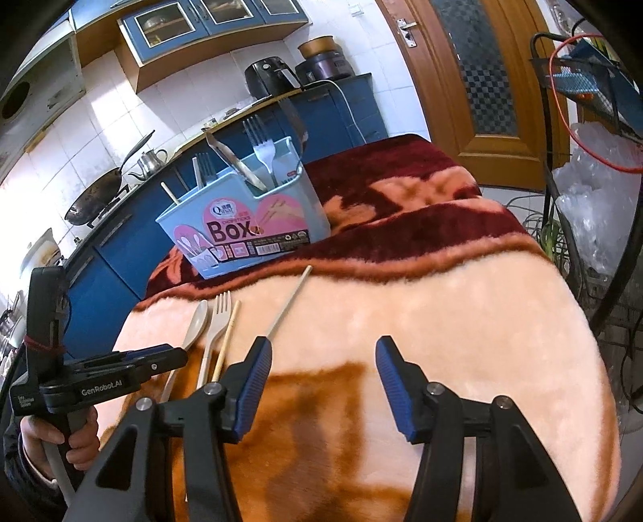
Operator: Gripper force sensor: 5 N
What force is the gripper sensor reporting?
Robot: 5 N
Operator: Which is farther out, the utensil box at (x=245, y=225) or the spot at (x=361, y=324)?
Robot: The utensil box at (x=245, y=225).
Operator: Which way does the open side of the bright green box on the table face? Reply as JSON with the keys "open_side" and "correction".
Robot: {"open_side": "up", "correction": "The box is light blue with pink patches, not bright green."}
Operator: i need the depth for the beige chopstick at (x=287, y=303)
Robot: 20.3 centimeters.
Operator: Between the spot at (x=392, y=76) and the spot at (x=359, y=482), what's closest to the camera?
Robot: The spot at (x=359, y=482).
Operator: Please determine whether the spoon at (x=195, y=327) is closer to the camera than the spot at (x=380, y=361).
Robot: Nope.
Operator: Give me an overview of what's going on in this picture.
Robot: A gripper with two black jaws points over a table covered with a fuzzy cloth in cream, orange and dark red, where a printed box and some loose utensils lie. A hand at the lower left holds another black device. Behind the table is a kitchen with blue cabinets, white tiles and a wooden door.
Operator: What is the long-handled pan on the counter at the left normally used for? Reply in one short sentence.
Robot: It is used for frying or cooking food on a stove.
